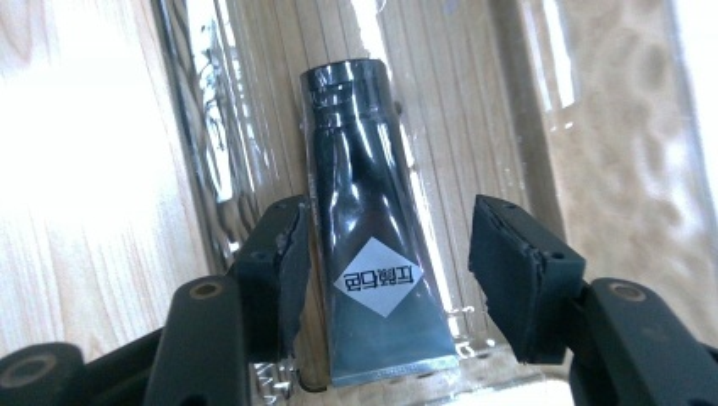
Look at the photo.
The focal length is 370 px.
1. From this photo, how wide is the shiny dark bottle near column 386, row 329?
4 centimetres
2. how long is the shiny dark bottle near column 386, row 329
12 centimetres
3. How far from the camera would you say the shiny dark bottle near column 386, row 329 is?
14 centimetres
